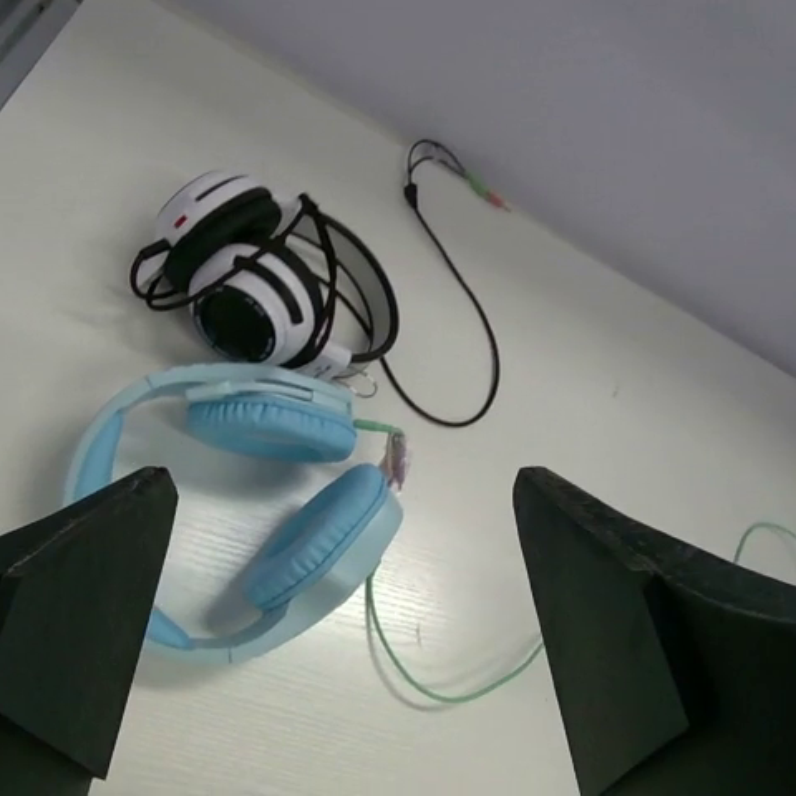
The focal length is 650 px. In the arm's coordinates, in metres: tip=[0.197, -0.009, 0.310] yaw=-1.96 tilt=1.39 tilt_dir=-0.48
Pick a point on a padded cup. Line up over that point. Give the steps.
Padded cup: at (304, 548)
Where the gripper would land: (126, 641)
Gap right in the picture ~ 0.079 m
Gap up in the picture ~ 0.047 m
Picture right, in the arm's axes = (cos(yaw), sin(yaw)) = (cos(-1.96), sin(-1.96)) = (-0.379, -0.925)
Picture up, in the arm's axes = (-sin(yaw), cos(yaw)) = (0.925, -0.379)
Move = gap right * picture right + gap up * picture up = 0.079 * (-0.379, -0.925) + 0.047 * (0.925, -0.379) = (0.014, -0.091) m
Goal = tip + move = (0.197, -0.009) + (0.014, -0.091) = (0.211, -0.100) m
Distance to move = sqrt(0.014**2 + (-0.091)**2) = 0.092 m
Lined up already (within 0.02 m)? 0.092 >= 0.02, so no
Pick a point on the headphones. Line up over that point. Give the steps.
Headphones: at (252, 410)
Where the gripper would land: (126, 641)
Gap right in the picture ~ 0.042 m
Gap up in the picture ~ 0.129 m
Picture right, in the arm's axes = (cos(yaw), sin(yaw)) = (cos(-1.96), sin(-1.96)) = (-0.379, -0.925)
Picture up, in the arm's axes = (-sin(yaw), cos(yaw)) = (0.925, -0.379)
Move = gap right * picture right + gap up * picture up = 0.042 * (-0.379, -0.925) + 0.129 * (0.925, -0.379) = (0.103, -0.088) m
Goal = tip + move = (0.197, -0.009) + (0.103, -0.088) = (0.300, -0.097) m
Distance to move = sqrt(0.103**2 + (-0.088)**2) = 0.135 m
Lined up already (within 0.02 m)? 0.135 >= 0.02, so no
